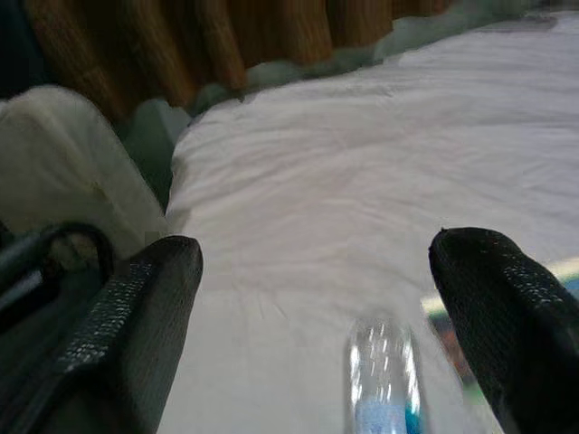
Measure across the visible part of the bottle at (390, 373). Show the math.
Physical span ~ 6.4 cm
Edges: (349, 376), (416, 372)
Span in the image = sqrt((416 - 349)**2 + (376 - 372)**2) = 67 px
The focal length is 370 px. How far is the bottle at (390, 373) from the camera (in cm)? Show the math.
Depth = focal length * physical span / span in the image = 370 * 6.4 / 67 = 35.3 cm
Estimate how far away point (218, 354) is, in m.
0.417
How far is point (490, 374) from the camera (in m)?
0.072
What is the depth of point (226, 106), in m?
0.860
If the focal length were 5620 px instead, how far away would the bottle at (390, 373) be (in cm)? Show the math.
Depth = focal length * physical span / span in the image = 5620 * 6.4 / 67 = 536.8 cm
